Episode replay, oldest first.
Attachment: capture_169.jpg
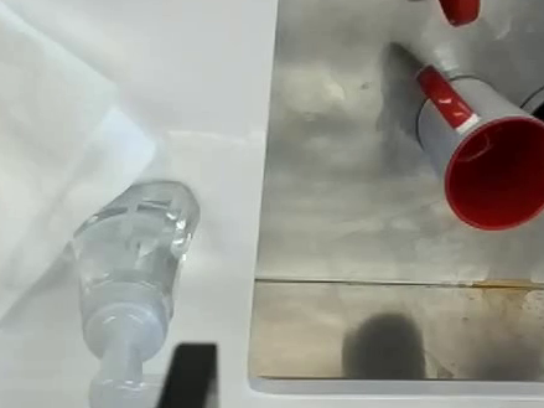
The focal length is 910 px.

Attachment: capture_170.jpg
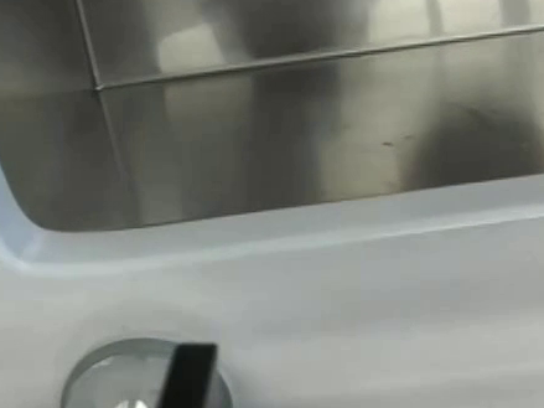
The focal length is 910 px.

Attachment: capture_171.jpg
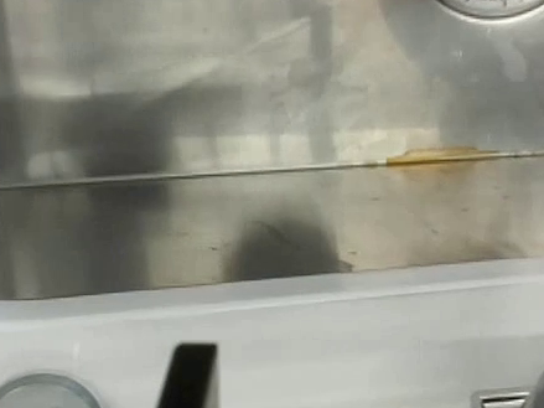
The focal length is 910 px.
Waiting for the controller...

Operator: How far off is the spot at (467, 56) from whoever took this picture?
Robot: approx. 518 mm
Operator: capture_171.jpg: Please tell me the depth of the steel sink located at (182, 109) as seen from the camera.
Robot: approx. 497 mm
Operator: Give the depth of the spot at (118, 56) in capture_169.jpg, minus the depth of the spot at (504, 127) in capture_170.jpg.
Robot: 245 mm
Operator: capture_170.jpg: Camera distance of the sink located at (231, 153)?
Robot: approx. 296 mm
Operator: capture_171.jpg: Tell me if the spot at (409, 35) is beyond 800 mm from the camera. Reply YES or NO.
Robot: NO
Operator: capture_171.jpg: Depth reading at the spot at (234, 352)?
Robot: approx. 357 mm
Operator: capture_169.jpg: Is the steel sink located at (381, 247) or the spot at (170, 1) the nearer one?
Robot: the spot at (170, 1)
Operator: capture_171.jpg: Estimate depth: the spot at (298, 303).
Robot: approx. 355 mm
